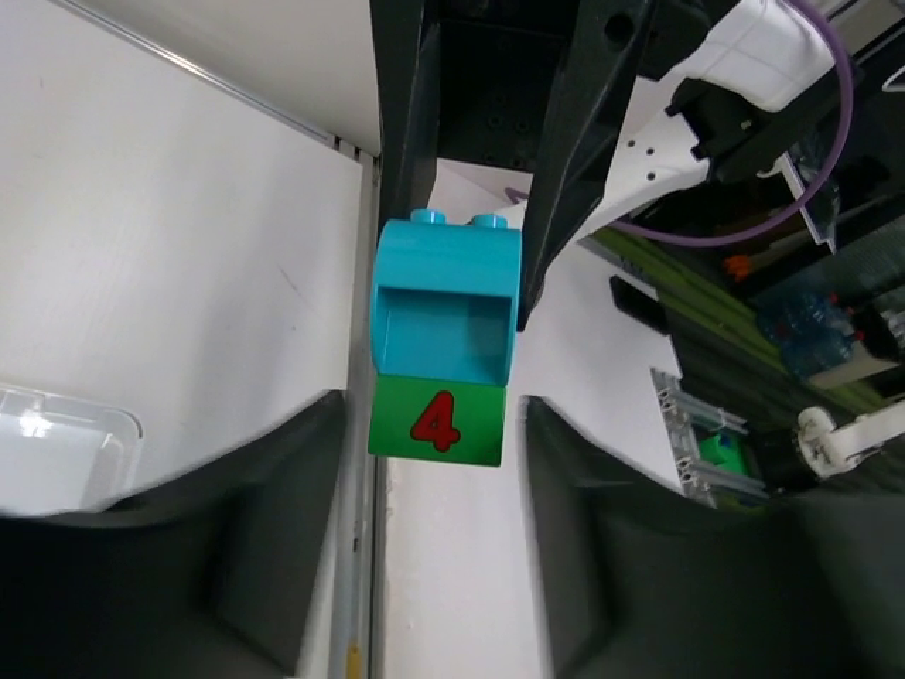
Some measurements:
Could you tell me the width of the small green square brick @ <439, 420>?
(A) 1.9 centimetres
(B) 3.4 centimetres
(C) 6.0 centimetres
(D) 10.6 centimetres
A
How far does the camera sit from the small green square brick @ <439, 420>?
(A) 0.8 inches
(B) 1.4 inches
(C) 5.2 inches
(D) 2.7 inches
C
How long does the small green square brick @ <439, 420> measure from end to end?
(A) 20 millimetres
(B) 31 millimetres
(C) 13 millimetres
B
